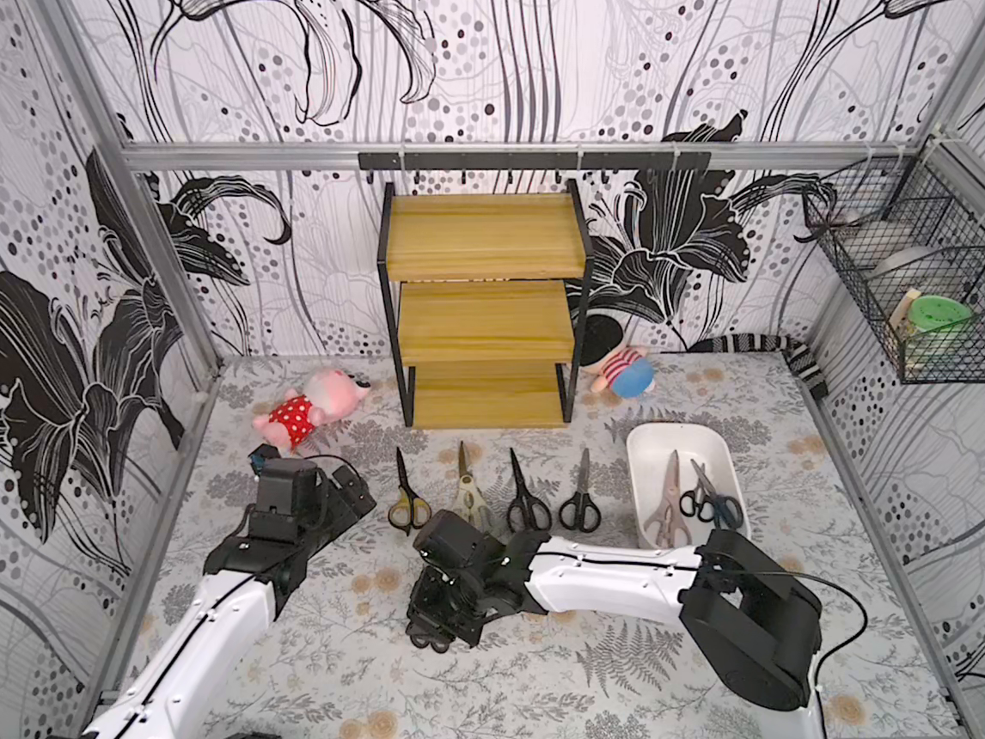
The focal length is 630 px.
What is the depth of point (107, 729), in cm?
43.0
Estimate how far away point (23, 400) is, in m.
0.769
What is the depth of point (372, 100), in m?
0.897
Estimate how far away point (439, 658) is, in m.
0.873
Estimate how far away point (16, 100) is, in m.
0.747
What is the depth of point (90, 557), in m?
0.902
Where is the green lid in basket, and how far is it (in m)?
(927, 313), 0.810 m
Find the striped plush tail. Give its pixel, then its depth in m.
(798, 352), 1.234 m
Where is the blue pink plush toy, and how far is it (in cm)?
(628, 374), 113.8 cm
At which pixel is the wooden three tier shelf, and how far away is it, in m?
(484, 290), 1.134 m
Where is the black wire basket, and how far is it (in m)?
(952, 285), 0.912 m
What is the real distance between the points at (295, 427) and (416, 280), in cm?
34.1
